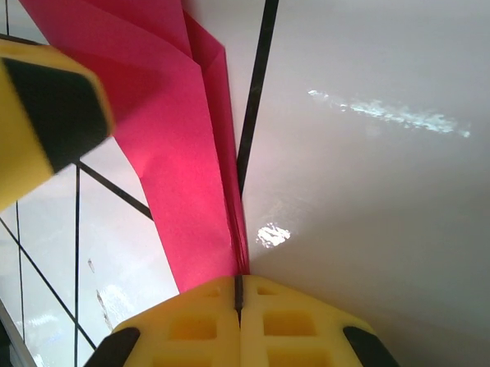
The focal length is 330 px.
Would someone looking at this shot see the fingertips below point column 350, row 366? no
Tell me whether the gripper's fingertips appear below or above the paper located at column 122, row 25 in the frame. below
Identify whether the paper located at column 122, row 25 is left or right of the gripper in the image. left
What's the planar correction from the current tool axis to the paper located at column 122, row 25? 3.5 centimetres to the left / 6.9 centimetres up
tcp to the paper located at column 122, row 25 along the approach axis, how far 3.8 centimetres
